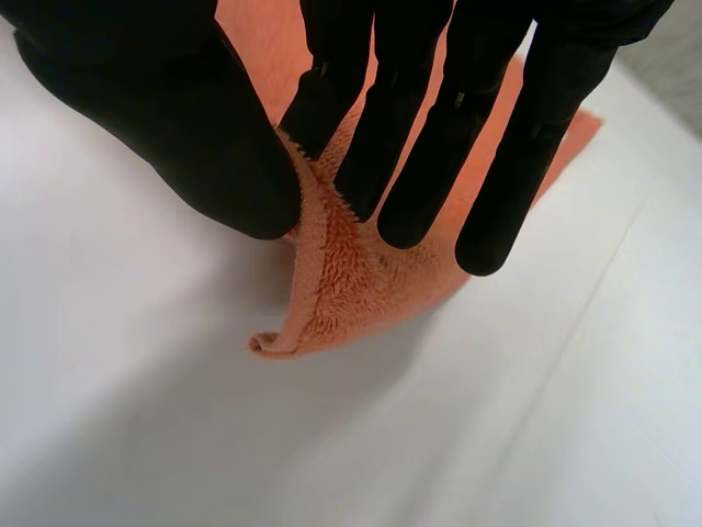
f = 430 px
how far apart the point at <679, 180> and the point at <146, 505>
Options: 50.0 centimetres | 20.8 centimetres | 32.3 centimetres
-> 50.0 centimetres
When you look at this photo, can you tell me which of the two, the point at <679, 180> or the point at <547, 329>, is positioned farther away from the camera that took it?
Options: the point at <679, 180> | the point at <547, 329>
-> the point at <679, 180>
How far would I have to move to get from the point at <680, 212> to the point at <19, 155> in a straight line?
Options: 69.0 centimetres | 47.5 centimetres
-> 47.5 centimetres
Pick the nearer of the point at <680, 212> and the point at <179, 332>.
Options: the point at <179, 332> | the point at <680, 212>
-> the point at <179, 332>
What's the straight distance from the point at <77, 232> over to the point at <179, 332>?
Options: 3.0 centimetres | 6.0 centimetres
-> 6.0 centimetres
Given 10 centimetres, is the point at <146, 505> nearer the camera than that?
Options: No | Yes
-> No
